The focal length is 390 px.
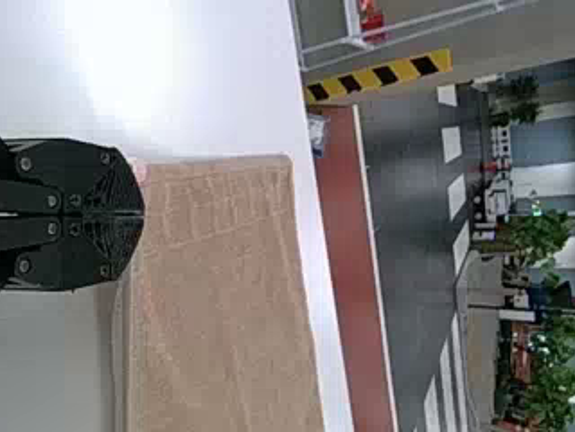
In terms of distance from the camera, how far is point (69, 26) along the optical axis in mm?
261

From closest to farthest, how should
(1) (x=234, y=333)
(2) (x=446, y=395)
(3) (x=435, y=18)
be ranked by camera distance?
(1) (x=234, y=333) < (3) (x=435, y=18) < (2) (x=446, y=395)

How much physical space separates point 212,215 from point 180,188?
0.148 feet

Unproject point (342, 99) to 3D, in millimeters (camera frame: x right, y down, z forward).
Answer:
(353, -755, 2542)

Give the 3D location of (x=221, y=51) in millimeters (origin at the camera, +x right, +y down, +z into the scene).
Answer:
(-69, -172, 402)

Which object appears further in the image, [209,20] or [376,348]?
[376,348]

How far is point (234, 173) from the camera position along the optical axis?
1.275 ft

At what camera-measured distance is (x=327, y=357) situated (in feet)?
1.858

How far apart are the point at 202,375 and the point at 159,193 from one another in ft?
0.528

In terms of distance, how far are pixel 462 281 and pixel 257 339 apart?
6.857m

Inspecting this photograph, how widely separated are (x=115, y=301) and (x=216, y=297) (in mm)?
99

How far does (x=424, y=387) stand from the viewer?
4.267m

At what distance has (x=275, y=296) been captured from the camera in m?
0.431

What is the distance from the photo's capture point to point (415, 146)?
15.095ft

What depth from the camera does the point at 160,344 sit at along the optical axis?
0.302 m

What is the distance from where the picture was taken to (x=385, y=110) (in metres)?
3.649

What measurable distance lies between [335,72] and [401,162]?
217.5cm

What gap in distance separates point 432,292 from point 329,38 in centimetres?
372.1

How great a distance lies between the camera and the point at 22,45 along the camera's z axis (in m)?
0.234

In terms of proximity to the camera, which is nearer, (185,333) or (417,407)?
(185,333)

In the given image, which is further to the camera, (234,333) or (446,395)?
(446,395)

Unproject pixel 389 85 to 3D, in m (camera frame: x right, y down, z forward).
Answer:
(0.519, -0.671, 2.015)

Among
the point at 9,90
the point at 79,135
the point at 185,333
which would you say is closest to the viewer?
the point at 9,90
